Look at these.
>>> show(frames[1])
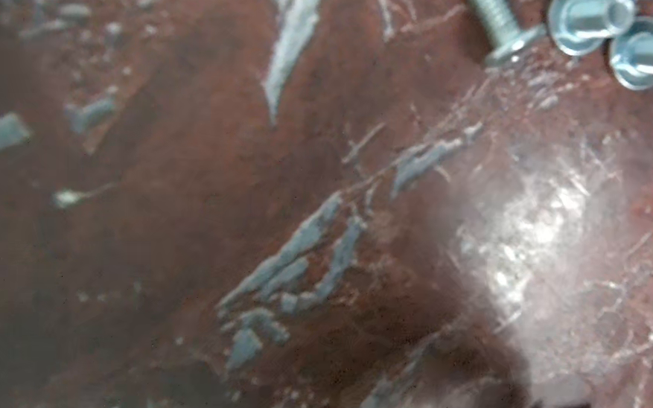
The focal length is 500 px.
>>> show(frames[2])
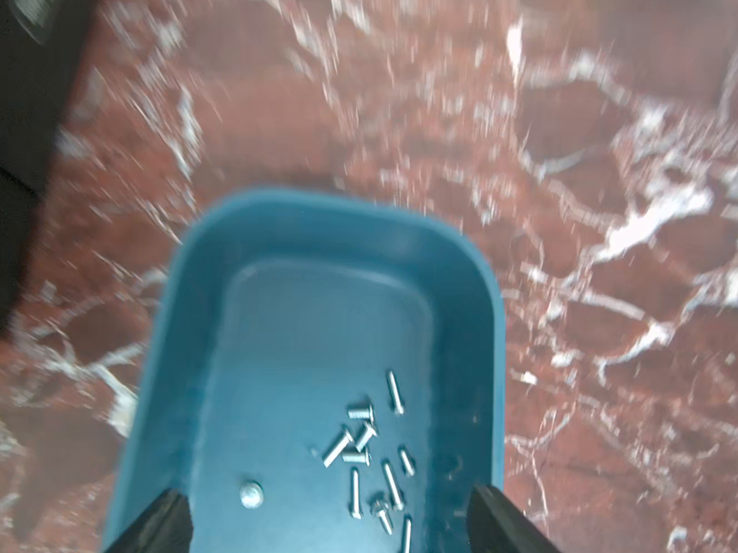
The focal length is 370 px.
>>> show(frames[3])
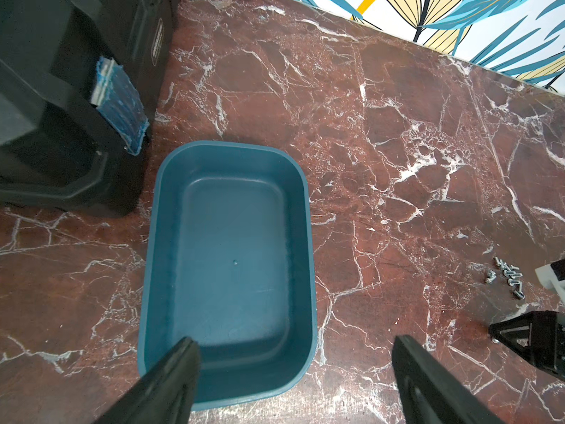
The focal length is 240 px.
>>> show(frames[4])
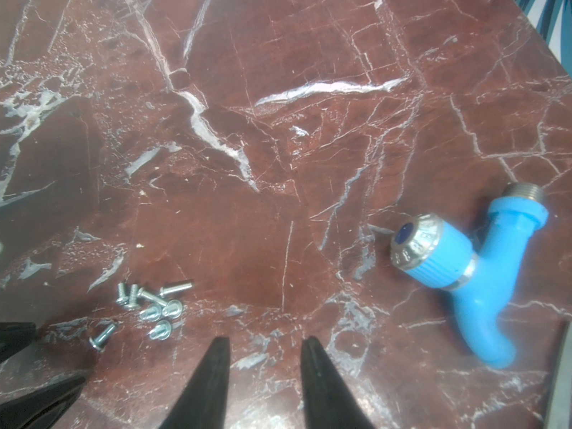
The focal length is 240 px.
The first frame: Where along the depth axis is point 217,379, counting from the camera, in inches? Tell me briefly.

3.9 inches or so.

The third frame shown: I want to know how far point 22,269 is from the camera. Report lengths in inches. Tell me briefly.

About 10.3 inches from the camera.

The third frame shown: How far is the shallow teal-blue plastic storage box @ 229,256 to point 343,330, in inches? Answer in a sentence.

They're about 7.0 inches apart.

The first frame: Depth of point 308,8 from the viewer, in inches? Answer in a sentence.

The camera is 3.2 inches from point 308,8.

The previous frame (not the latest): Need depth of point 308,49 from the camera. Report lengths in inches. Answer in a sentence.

Point 308,49 sits about 17.0 inches away.

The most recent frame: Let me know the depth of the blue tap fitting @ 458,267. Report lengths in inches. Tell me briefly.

Approximately 5.8 inches.

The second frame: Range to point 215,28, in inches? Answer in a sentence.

Its depth is about 11.2 inches.

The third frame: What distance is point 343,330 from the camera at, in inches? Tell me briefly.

About 12.4 inches.

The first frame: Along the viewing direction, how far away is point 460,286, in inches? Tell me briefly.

Looks like 3.7 inches.

